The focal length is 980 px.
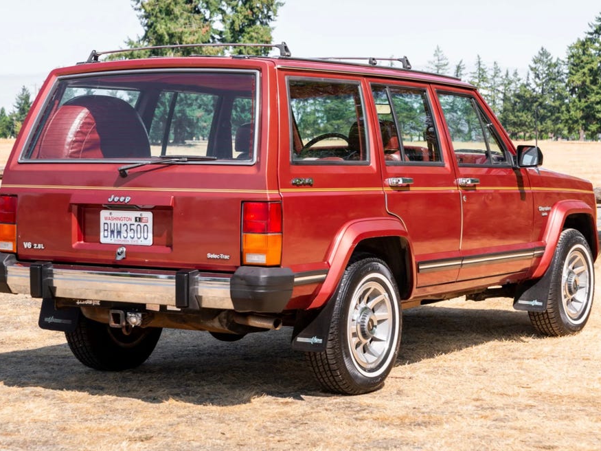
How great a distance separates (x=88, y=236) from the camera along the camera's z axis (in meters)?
5.63

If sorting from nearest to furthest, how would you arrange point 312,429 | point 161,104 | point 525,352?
1. point 312,429
2. point 161,104
3. point 525,352

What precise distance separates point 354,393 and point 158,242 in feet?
5.01

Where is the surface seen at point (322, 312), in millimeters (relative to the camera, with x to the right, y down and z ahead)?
(127, 500, 5627)

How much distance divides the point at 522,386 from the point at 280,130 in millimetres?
2302

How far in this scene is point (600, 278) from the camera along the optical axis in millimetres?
11513

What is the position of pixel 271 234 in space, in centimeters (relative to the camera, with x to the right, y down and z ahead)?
(-15, 5, 511)

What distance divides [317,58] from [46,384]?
105 inches

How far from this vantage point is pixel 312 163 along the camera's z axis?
18.1 feet

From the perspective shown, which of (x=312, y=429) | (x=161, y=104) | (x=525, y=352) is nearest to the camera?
(x=312, y=429)

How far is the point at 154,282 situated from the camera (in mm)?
5273

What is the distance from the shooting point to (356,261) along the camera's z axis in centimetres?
589

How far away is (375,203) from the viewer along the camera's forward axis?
5931 mm

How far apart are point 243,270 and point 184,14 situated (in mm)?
64668

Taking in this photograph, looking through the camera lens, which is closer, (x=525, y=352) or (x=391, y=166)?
(x=391, y=166)

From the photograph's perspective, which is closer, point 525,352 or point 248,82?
point 248,82

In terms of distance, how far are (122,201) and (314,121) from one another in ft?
4.03

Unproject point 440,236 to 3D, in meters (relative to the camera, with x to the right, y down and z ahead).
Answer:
(0.94, 0.08, 6.54)

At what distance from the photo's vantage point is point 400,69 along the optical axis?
21.8 feet

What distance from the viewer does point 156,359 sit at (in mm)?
7200

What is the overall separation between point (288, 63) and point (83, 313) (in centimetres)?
202

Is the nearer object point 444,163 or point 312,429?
point 312,429

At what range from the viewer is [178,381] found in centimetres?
630
